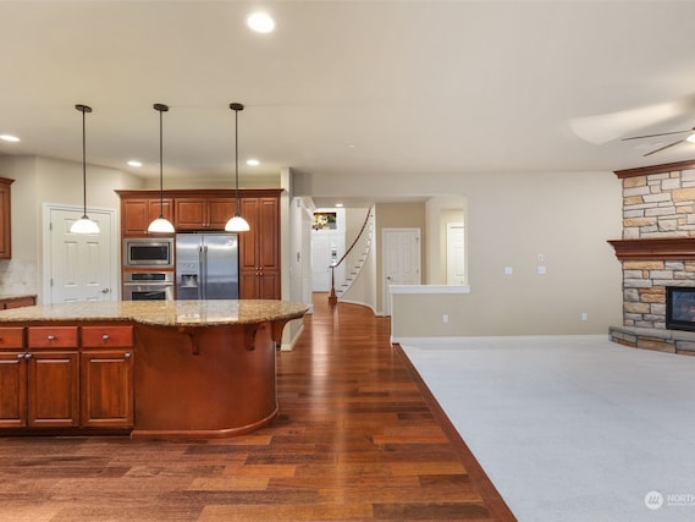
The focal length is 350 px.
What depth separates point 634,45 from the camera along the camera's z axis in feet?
7.59

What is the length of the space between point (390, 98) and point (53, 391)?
3.52 meters

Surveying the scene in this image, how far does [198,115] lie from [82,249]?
301 cm

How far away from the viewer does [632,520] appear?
1794mm

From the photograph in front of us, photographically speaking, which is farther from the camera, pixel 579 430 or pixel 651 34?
pixel 579 430

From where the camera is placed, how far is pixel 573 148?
4.38 metres

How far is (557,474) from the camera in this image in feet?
7.06

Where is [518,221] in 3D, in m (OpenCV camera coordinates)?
(2.71, -0.62, 5.58)

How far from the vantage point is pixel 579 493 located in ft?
6.53

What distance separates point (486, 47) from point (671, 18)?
1004 mm

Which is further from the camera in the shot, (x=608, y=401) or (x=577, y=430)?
(x=608, y=401)

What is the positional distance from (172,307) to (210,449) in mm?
1223

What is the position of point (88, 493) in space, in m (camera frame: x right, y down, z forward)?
(-1.48, 1.33, 1.99)

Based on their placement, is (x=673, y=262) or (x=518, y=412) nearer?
(x=518, y=412)

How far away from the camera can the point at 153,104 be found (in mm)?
3096

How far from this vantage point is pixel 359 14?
200 cm

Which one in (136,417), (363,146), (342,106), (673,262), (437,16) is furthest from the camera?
(673,262)

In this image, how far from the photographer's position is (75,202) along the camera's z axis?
4813mm

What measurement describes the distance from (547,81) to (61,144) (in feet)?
16.8

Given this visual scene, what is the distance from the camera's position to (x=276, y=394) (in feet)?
10.9

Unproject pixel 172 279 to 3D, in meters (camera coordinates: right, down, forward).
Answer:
(-2.51, 0.26, 5.01)

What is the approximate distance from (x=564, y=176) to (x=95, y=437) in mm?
6615

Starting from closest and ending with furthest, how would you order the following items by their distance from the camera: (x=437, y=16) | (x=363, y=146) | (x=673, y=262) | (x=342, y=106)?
(x=437, y=16) → (x=342, y=106) → (x=363, y=146) → (x=673, y=262)
